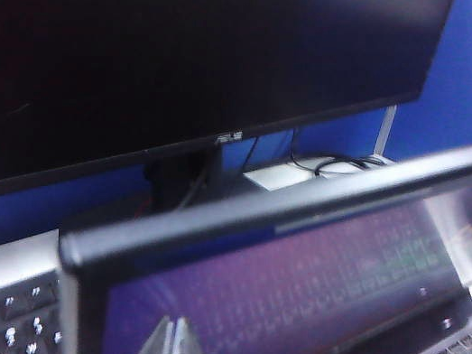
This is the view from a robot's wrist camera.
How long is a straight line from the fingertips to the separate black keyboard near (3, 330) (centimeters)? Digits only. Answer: 26.6
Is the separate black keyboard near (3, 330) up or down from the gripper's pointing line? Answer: down
